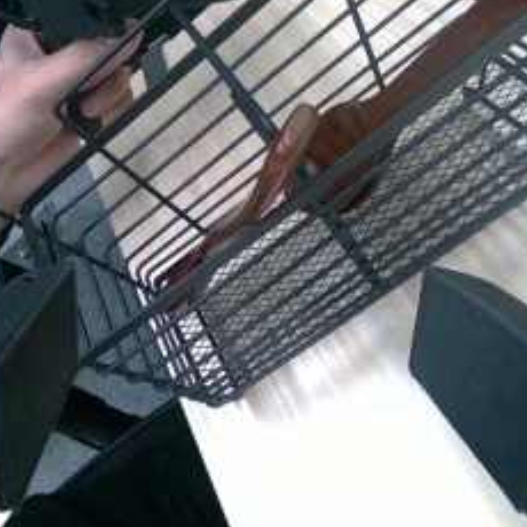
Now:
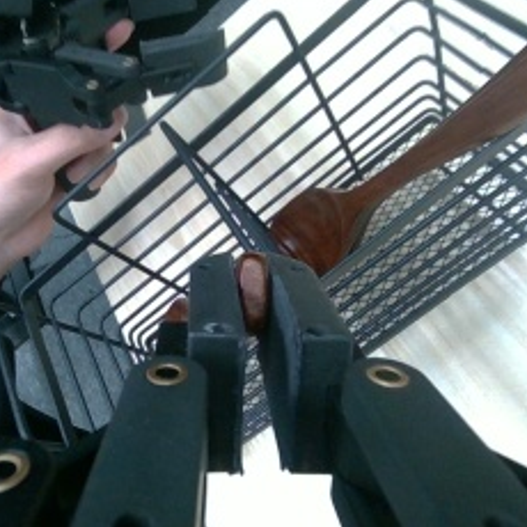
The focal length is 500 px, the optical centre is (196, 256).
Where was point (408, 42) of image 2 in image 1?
out of view
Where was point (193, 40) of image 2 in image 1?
out of view
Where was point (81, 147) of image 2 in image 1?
[94, 67]
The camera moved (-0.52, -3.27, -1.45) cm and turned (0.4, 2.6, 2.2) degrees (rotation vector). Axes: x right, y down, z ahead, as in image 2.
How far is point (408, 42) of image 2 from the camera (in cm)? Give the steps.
Same point in image 1: out of view, so can't triangulate
Depth ≈ 30.8 cm
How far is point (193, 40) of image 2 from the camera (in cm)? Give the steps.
Same point in image 1: out of view, so can't triangulate
Depth ≈ 22.5 cm
